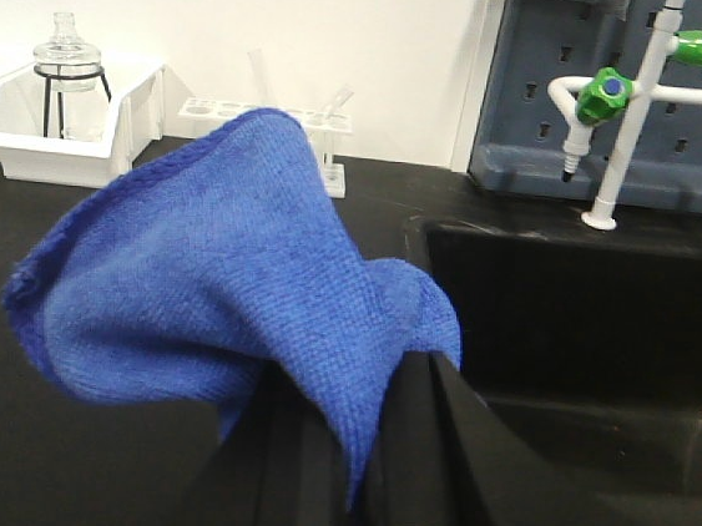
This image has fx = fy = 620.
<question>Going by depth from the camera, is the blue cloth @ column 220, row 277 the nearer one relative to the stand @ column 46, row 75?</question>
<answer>Yes.</answer>
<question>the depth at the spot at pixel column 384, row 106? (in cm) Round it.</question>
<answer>92 centimetres.</answer>
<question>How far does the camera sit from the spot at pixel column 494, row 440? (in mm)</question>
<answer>87 millimetres.</answer>
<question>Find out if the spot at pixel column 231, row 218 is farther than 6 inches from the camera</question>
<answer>No.</answer>
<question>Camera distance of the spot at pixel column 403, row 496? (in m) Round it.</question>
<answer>0.08 metres.</answer>
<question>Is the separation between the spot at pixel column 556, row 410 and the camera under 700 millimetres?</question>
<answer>No.</answer>
